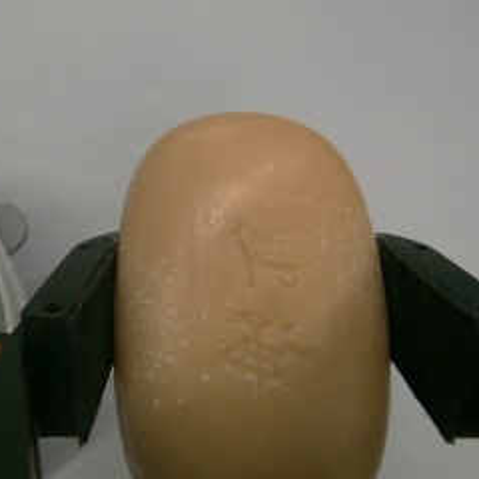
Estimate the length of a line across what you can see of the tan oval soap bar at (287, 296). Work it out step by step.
Physical size ≈ 5.3 cm
Edges: (116, 296), (382, 296)
Size in pixels = 382 - 116 = 266 px
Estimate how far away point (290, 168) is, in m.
0.089
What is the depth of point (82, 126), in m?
0.221
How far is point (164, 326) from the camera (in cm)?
7.8
